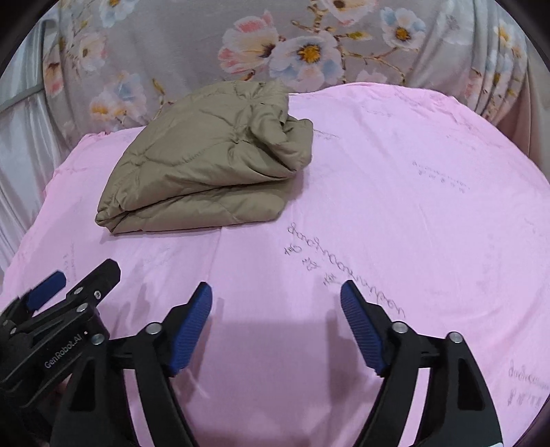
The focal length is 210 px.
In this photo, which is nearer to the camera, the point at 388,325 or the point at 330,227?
the point at 388,325

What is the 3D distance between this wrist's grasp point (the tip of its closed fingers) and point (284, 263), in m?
0.037

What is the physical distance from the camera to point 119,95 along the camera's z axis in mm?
456

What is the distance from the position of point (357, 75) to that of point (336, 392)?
0.727 m

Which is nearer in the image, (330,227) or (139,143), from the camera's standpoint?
(330,227)

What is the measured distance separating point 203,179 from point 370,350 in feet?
0.581

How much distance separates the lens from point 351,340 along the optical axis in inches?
4.53

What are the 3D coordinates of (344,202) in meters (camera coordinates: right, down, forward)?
(0.069, -0.028, 0.208)

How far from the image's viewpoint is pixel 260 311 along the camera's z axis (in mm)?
139

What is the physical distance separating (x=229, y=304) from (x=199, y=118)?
19.8 cm

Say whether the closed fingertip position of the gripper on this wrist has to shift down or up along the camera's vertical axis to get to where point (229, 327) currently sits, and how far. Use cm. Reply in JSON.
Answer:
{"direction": "down", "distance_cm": 2.9}

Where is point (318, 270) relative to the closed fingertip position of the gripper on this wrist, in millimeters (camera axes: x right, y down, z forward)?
(30, -6, 27)

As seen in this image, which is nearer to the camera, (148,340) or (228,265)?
(148,340)

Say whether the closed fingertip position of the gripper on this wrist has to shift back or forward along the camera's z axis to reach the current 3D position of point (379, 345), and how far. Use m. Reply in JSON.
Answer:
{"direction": "back", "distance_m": 0.064}

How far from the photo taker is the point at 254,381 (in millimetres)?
104

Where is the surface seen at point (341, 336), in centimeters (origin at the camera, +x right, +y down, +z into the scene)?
(4.1, 6.7, 11.9)

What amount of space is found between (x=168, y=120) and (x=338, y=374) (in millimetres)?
314

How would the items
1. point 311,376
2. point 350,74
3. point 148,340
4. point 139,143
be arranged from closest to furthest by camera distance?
1. point 148,340
2. point 311,376
3. point 139,143
4. point 350,74

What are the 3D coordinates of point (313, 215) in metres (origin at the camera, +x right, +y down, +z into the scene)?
(0.035, -0.014, 0.200)

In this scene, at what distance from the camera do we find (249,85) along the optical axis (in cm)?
30.1

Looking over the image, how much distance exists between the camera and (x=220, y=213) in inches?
7.52

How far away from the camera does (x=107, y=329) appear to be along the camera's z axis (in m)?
0.132

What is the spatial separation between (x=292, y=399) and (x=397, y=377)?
0.246ft

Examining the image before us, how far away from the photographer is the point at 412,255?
150 mm

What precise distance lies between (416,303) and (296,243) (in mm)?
108

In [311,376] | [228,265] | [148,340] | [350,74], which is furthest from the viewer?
[350,74]

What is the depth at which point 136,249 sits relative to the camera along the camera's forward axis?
0.198m
